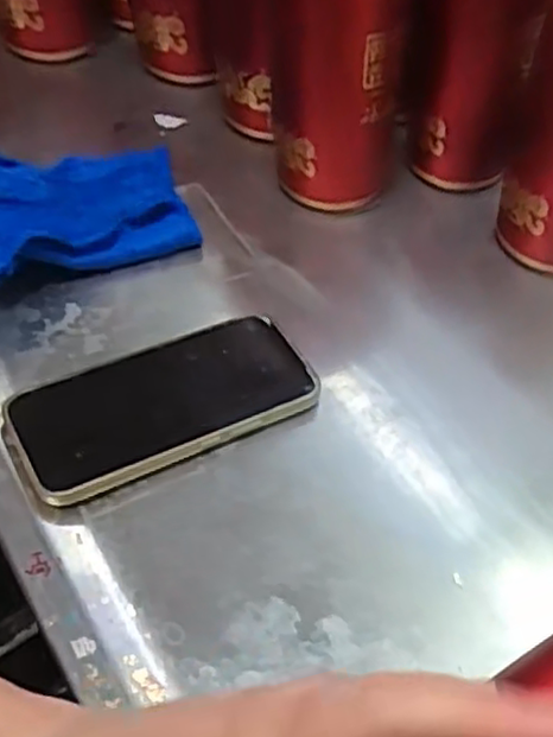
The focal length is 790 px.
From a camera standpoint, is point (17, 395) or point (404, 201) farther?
point (404, 201)

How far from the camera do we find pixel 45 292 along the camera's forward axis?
49.7 cm

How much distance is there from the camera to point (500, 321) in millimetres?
503

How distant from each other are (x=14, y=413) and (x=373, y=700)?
0.916 ft

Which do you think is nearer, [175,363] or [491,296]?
[175,363]

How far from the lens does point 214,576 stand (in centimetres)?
37.0

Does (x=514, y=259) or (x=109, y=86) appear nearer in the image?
(x=514, y=259)

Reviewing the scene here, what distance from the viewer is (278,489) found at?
0.40m

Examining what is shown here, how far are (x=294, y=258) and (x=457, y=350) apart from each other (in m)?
0.12

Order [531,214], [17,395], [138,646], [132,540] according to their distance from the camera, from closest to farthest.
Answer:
[138,646] < [132,540] < [17,395] < [531,214]

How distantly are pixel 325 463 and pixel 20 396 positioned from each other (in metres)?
0.16

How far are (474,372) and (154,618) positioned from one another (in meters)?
0.24

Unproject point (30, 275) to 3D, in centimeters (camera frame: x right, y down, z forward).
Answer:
(-14.4, -5.2, 49.5)

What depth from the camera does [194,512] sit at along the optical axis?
39.3 cm

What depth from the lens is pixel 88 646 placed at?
0.34 meters

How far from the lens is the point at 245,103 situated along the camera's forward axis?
590 mm

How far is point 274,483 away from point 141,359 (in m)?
0.11

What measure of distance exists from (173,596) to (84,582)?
4.1cm

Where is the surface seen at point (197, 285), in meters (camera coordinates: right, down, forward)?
(-0.048, -0.049, 0.508)

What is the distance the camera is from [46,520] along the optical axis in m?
0.39

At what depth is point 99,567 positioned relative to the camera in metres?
0.37

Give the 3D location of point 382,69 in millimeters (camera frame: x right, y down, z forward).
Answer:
(65, -175, 490)

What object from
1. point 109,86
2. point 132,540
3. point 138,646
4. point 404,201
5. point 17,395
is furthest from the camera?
point 109,86
